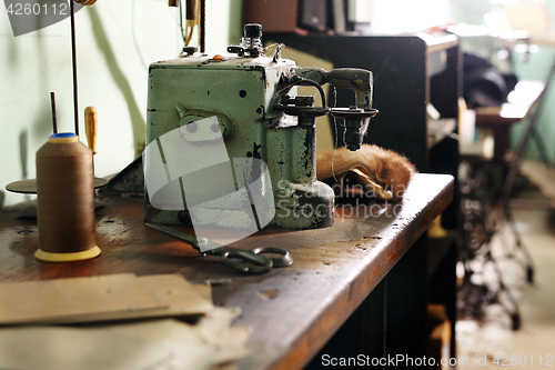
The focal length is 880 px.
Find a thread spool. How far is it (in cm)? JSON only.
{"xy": [66, 200], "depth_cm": 115.0}
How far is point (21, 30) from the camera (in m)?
1.45
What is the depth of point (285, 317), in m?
1.02
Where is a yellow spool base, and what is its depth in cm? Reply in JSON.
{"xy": [67, 256], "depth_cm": 117.0}
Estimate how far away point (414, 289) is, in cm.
186.3
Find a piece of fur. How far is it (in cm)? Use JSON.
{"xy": [367, 169], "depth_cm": 151.6}
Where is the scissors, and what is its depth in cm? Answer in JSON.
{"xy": [234, 252], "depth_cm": 118.7}
